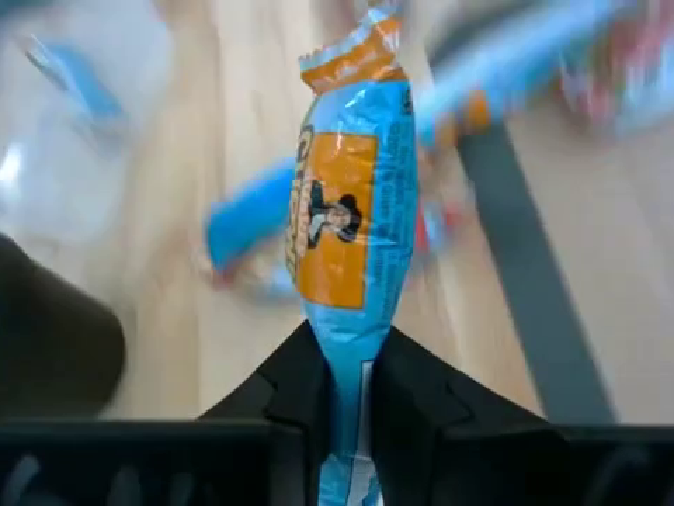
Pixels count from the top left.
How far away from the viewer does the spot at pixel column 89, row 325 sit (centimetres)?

22.9cm

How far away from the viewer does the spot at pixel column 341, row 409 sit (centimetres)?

8.2cm

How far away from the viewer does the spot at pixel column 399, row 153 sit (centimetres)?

7.6cm

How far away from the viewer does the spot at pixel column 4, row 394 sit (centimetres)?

17.0cm

